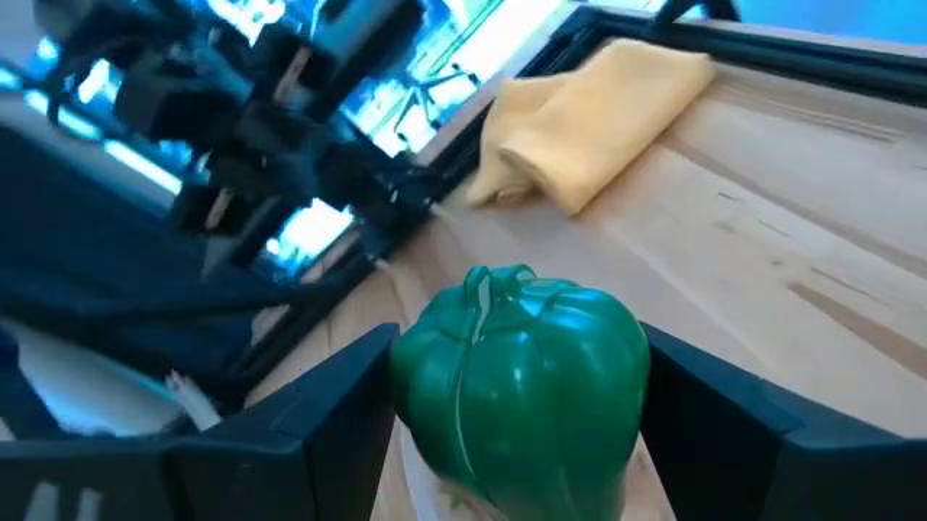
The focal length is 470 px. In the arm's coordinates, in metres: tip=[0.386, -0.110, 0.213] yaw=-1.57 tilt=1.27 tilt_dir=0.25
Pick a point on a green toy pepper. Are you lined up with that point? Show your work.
Green toy pepper: at (522, 382)
Spot straight below the gripper: (517, 343)
Gap right in the picture ≈ 0.012 m
Gap up in the picture ≈ -0.025 m
Picture right, in the arm's axes = (cos(yaw), sin(yaw)) = (cos(-1.57), sin(-1.57)) = (0.001, -1.000)
Picture up, in the arm's axes = (-sin(yaw), cos(yaw)) = (1.000, 0.001)
Move = gap right × picture right + gap up × picture up = 0.012 × (0.001, -1.000) + (-0.025) × (1.000, 0.001) = (-0.025, -0.012) m
Goal = tip + move = (0.386, -0.110) + (-0.025, -0.012) = (0.361, -0.122) m
Distance to move = √((-0.025)² + (-0.012)²) = 0.028 m
Lined up (within 0.02 m)? 0.028 ≥ 0.02, so no
